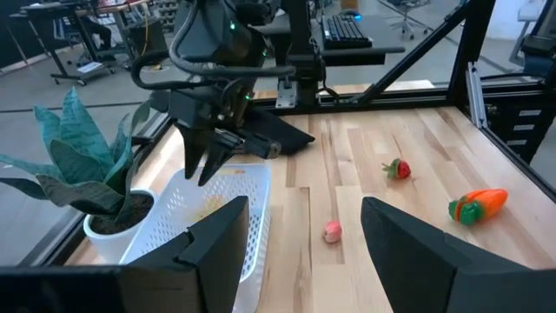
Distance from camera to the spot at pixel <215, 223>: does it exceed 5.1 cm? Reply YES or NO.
YES
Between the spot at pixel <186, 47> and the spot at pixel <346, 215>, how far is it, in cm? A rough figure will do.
Roughly 44 cm
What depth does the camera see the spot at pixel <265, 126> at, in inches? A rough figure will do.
Roughly 36 in
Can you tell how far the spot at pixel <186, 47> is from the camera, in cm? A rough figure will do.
Roughly 29 cm
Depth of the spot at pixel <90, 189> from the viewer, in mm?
Roughly 347 mm
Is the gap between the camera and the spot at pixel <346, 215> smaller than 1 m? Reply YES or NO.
YES
